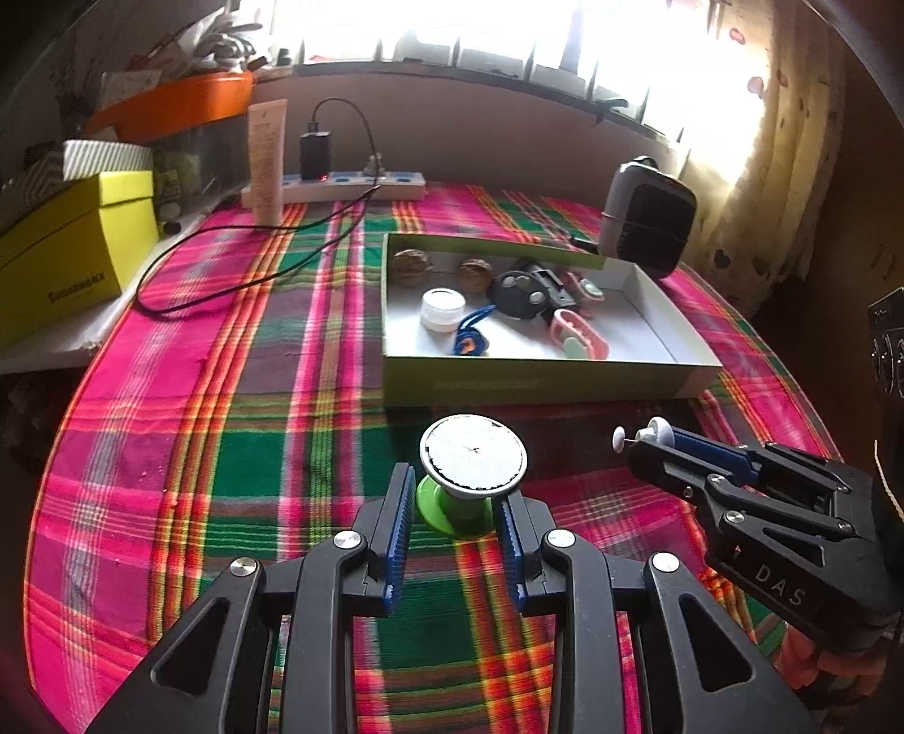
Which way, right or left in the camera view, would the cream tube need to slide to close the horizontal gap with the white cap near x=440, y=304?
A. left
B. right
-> B
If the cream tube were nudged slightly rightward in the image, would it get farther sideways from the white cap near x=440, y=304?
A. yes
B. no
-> B
